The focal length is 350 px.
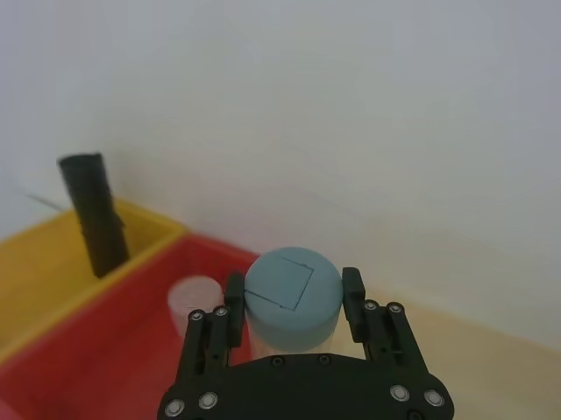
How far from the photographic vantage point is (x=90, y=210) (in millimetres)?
389

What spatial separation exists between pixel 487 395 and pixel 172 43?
43.6 centimetres

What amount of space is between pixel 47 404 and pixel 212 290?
176mm

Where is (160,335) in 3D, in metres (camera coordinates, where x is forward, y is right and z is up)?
(0.367, -0.130, -0.135)

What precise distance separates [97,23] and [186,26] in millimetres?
125

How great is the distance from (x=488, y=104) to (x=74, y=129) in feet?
1.627

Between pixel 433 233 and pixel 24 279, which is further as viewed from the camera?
pixel 24 279

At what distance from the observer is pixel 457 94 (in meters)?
0.229

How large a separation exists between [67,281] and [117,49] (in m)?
0.293

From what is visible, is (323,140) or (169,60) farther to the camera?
(169,60)

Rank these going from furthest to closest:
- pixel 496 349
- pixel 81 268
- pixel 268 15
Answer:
pixel 81 268 > pixel 496 349 > pixel 268 15

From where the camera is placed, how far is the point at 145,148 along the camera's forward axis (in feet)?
1.374

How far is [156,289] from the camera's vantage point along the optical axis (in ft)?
1.303

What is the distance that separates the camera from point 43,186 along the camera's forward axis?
60.5 cm

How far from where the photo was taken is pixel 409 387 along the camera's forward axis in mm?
103

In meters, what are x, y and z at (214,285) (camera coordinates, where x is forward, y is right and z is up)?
(0.325, -0.064, -0.071)

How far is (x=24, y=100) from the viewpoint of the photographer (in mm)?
508

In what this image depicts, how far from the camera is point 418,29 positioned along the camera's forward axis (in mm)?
221

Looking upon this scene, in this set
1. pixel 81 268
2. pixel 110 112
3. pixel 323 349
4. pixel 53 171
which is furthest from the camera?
pixel 53 171

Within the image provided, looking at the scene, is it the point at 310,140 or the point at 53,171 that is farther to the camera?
the point at 53,171

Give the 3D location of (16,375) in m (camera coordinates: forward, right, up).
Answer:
(0.278, -0.216, -0.135)

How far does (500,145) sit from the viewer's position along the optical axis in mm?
230

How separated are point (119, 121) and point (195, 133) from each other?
12.2 cm
